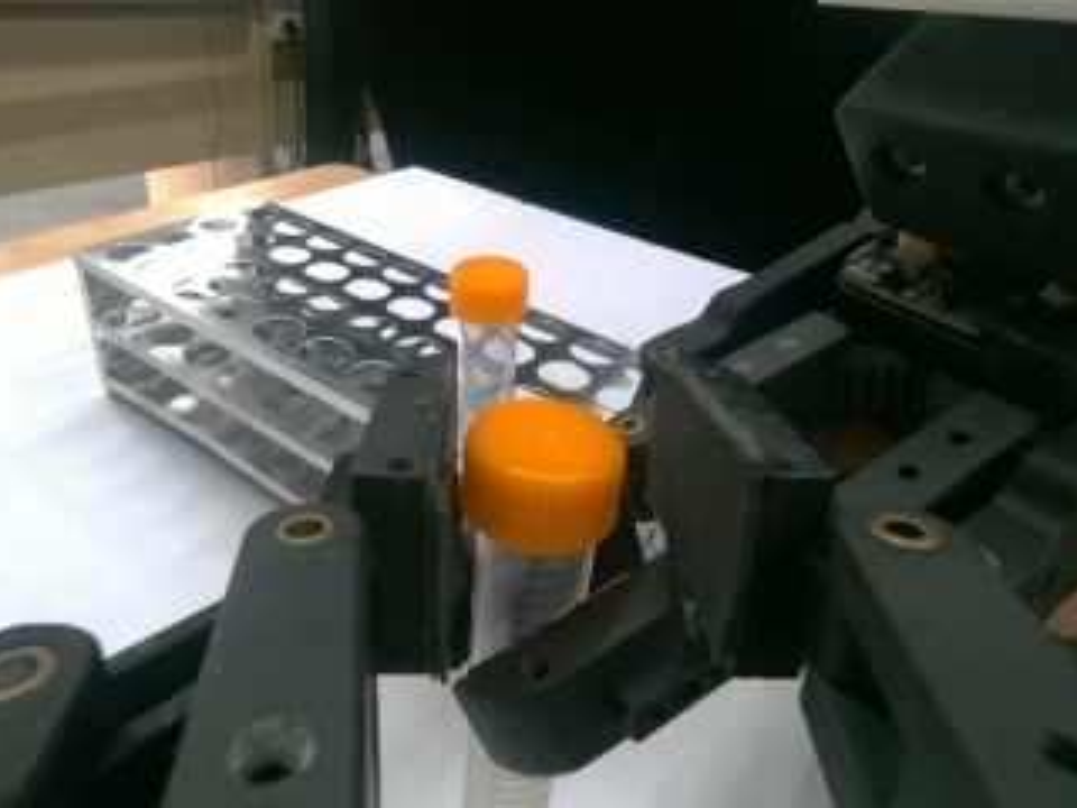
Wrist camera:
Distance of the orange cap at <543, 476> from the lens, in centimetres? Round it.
Roughly 9 centimeters
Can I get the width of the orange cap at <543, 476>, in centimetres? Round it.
Roughly 2 centimeters
